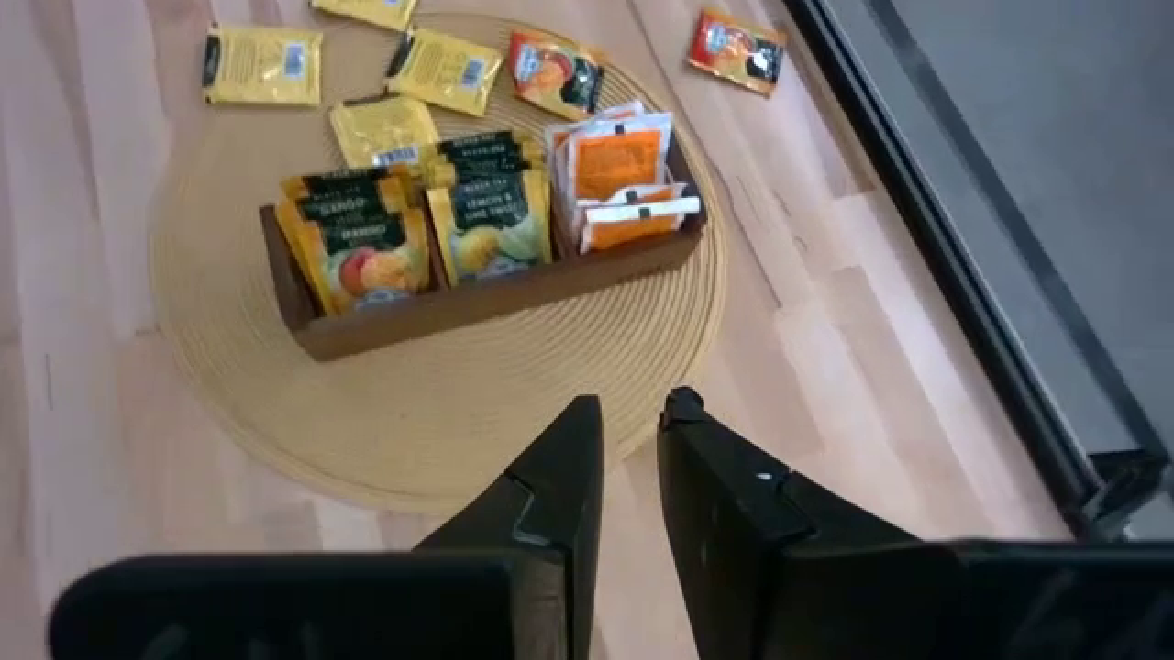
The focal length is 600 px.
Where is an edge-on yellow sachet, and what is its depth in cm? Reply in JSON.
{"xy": [263, 61], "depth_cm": 41.1}
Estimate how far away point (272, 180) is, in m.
0.39
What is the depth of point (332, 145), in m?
0.41
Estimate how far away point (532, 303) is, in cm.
37.5
